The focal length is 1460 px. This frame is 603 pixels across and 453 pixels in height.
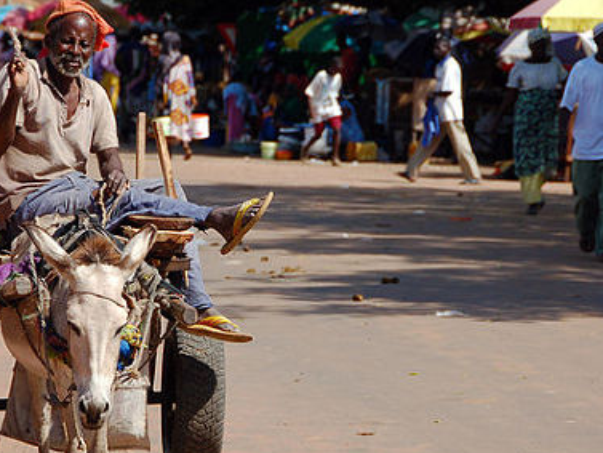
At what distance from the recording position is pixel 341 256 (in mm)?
14010

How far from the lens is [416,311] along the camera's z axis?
36.1 feet

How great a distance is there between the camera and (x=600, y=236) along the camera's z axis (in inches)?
540

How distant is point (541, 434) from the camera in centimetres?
739

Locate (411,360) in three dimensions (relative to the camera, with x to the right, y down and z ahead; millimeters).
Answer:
(694, 845, 9192)

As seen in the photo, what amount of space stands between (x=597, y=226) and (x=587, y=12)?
445 cm

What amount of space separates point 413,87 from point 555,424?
19190mm

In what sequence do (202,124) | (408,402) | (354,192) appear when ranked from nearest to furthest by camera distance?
(408,402), (354,192), (202,124)

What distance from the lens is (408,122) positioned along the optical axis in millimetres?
26947

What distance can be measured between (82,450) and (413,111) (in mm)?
20877

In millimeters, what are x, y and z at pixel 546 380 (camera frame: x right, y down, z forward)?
(1449, 910, 8685)

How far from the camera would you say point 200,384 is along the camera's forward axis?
20.7 ft

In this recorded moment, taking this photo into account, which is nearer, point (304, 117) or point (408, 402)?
point (408, 402)

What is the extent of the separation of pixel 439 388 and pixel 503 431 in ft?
3.31

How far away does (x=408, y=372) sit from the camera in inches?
349

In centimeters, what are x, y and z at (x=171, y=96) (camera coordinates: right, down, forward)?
(-228, -228, 2565)

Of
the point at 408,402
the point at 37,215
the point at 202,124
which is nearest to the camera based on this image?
the point at 37,215

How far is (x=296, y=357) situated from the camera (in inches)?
366

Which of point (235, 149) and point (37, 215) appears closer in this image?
point (37, 215)

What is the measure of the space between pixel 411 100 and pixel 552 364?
1789cm

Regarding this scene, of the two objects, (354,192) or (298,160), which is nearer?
(354,192)

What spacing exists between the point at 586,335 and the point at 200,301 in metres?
4.48

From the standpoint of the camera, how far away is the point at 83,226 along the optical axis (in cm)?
564
